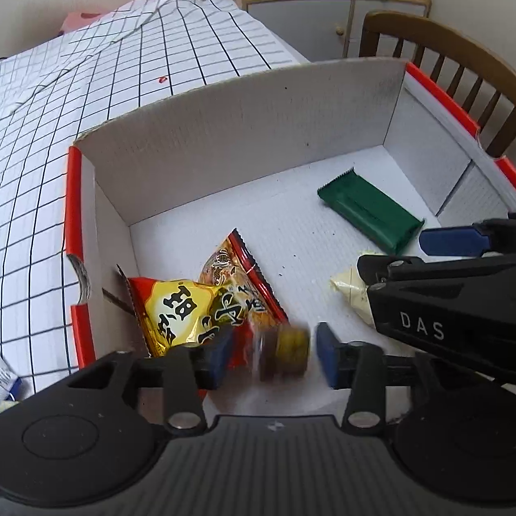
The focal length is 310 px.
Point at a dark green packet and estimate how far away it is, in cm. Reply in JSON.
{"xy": [351, 196], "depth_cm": 25.6}
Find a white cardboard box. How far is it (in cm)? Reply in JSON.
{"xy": [161, 181], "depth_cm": 23.2}
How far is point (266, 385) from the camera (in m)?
0.202
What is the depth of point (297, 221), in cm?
25.9
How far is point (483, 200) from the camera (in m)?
0.195
